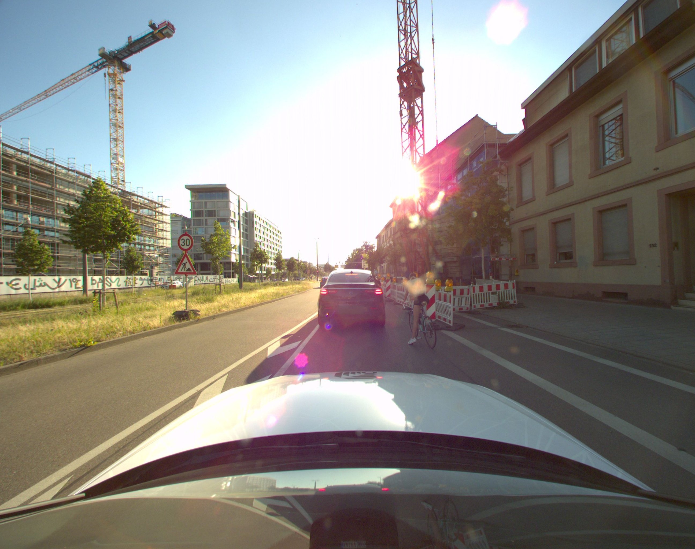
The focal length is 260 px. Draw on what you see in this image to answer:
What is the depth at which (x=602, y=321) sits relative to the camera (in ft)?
23.9

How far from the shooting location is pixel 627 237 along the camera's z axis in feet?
30.6

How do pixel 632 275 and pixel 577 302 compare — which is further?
pixel 577 302

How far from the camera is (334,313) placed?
23.3 ft

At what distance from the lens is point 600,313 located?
8221 mm

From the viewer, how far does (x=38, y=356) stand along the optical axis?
461 centimetres

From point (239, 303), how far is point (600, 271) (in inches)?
612

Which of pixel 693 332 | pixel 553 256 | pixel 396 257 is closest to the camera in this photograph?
pixel 693 332

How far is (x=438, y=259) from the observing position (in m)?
15.1

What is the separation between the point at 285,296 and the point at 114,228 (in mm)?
9731

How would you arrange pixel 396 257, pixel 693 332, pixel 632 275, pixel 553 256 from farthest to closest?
pixel 396 257 > pixel 553 256 > pixel 632 275 > pixel 693 332

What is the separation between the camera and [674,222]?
825 centimetres

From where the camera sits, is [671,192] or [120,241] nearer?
[671,192]

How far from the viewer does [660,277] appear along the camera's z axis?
837 cm

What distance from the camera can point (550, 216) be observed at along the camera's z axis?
12692 mm

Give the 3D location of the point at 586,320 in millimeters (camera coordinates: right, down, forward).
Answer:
(6784, 1358, 7539)

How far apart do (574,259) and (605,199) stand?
2.64 metres

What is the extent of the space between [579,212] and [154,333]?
1608 centimetres

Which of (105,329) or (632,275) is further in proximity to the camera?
(632,275)

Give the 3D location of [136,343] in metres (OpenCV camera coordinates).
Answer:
(-4.94, 1.59, 5.94)

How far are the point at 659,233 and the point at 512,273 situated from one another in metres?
7.14

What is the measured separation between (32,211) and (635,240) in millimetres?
62205

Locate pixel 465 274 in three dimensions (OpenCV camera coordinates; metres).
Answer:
(7.92, 0.13, 18.28)
